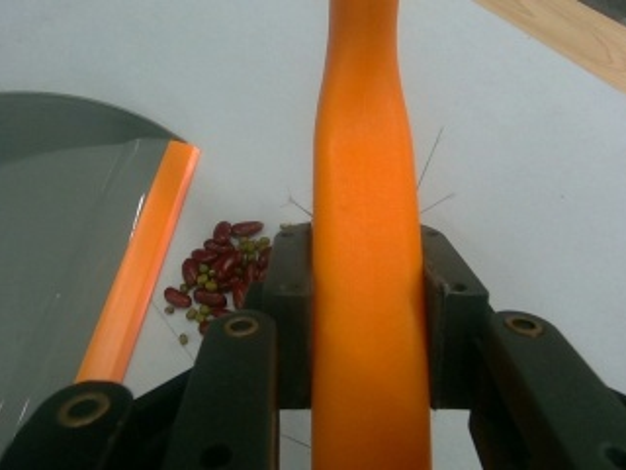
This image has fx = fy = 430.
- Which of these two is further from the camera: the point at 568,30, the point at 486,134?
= point at 568,30
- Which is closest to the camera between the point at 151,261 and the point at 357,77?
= point at 357,77
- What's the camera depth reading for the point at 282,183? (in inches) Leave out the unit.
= 9.1
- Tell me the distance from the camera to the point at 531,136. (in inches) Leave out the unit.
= 9.9
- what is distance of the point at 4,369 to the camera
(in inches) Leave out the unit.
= 7.3
